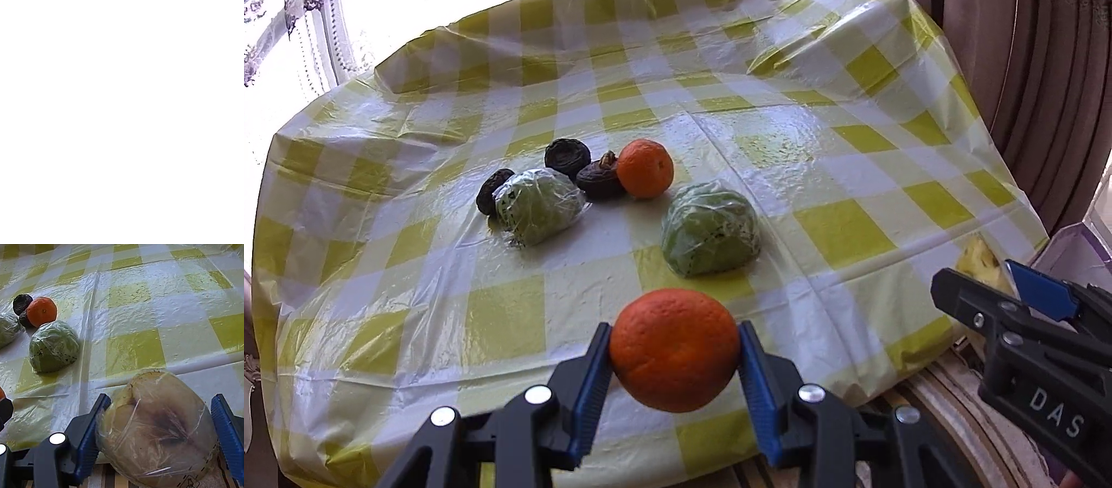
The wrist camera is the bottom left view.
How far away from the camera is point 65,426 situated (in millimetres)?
174

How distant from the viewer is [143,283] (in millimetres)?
292

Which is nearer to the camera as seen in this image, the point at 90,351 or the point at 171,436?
the point at 171,436

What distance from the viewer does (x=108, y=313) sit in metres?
0.26

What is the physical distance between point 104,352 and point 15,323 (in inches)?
6.32

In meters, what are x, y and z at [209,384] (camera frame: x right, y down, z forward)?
(0.072, 0.017, 0.165)

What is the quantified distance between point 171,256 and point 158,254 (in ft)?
0.10

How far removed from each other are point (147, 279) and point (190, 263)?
0.09 meters

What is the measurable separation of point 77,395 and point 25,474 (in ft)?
0.40

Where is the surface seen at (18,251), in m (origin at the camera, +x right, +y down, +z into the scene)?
(-0.322, -0.319, 0.499)

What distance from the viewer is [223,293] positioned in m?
0.24

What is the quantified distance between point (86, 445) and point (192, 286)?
0.25m

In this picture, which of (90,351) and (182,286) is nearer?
(90,351)

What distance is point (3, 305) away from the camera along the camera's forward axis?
1.247ft

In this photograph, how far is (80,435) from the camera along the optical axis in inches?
3.46

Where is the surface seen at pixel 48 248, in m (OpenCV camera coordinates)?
(-0.219, -0.317, 0.498)

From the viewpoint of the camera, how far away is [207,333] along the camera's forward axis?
20.0cm

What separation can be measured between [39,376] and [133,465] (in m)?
0.17

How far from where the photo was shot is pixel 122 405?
4.15 inches

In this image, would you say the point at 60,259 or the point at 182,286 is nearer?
the point at 182,286

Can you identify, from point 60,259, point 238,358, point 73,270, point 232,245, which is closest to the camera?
point 238,358

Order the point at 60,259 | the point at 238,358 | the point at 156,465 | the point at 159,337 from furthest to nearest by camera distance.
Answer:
the point at 60,259 > the point at 159,337 > the point at 238,358 > the point at 156,465

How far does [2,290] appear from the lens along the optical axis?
0.45m
